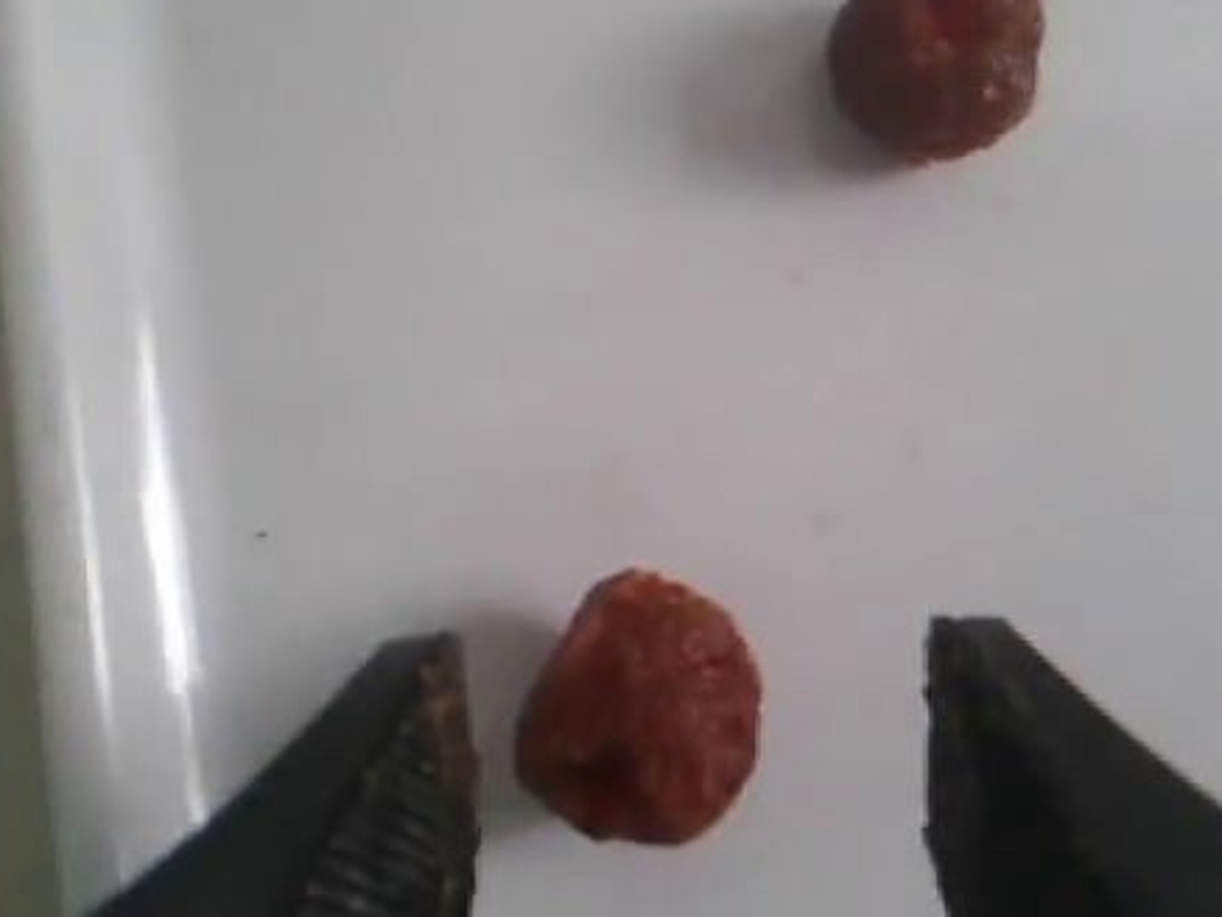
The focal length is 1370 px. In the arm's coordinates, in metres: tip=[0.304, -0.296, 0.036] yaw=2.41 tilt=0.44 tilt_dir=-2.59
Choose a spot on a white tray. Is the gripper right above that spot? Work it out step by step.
White tray: pixel (465, 272)
Where the gripper would land: (653, 670)
Gap right in the image ≈ -0.021 m
Gap up in the image ≈ 0.046 m
Image right, in the arm's axes = (cos(yaw), sin(yaw)) = (cos(2.41), sin(2.41)) = (-0.744, 0.668)
Image up, in the arm's axes = (-sin(yaw), cos(yaw)) = (-0.668, -0.744)
Move = gap right · image right + gap up · image up = -0.021 · (-0.744, 0.668) + 0.046 · (-0.668, -0.744) = (-0.015, -0.048) m
Target = tip + move = (0.304, -0.296) + (-0.015, -0.048) = (0.289, -0.344) m
Length of the move = √((-0.015)² + (-0.048)²) = 0.050 m
Lined up (within 0.02 m)? 0.050 ≥ 0.02, so no
